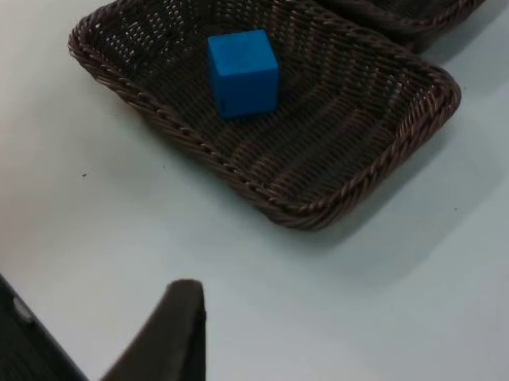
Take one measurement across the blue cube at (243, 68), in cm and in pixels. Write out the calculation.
Physical size ~ 7.0 cm
Edges: (238, 32), (250, 115)
Apparent size = sqrt((250 - 238)**2 + (115 - 32)**2) = 84 px
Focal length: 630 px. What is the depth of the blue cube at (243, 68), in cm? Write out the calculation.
Distance = focal length * physical size / apparent size = 630 * 7.0 / 84 = 52.5 cm
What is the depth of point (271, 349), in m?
0.410
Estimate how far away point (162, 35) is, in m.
0.594
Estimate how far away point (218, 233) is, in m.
0.471
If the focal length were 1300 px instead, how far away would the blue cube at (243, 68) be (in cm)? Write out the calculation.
Distance = focal length * physical size / apparent size = 1300 * 7.0 / 84 = 108.3 cm
